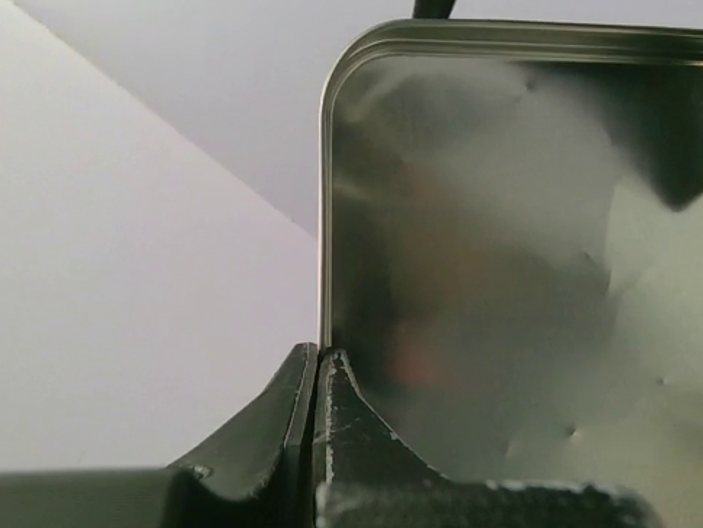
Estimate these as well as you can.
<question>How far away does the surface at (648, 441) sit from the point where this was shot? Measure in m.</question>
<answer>0.165 metres.</answer>
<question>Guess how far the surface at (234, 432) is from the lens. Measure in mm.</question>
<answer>87 millimetres.</answer>
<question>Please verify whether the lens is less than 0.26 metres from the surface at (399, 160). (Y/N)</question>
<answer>Y.</answer>
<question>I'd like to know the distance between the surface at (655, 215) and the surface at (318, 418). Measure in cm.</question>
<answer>11.5 centimetres.</answer>
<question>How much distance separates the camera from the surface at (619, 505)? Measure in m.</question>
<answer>0.033 metres.</answer>
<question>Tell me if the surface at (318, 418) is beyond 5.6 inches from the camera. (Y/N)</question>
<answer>N.</answer>
